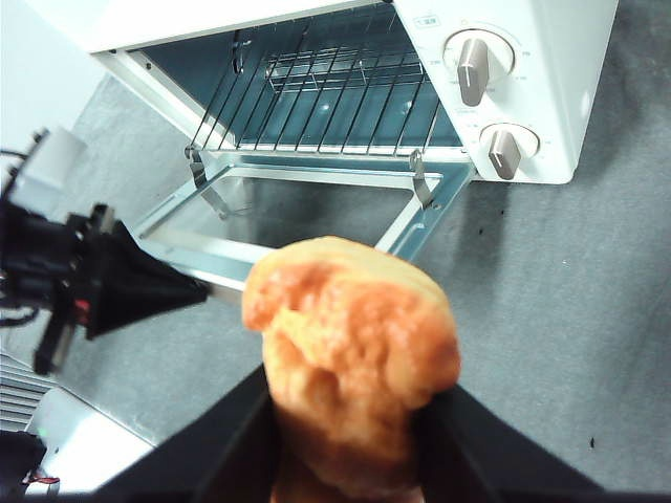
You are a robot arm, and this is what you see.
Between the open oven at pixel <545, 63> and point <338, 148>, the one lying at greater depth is point <338, 148>.
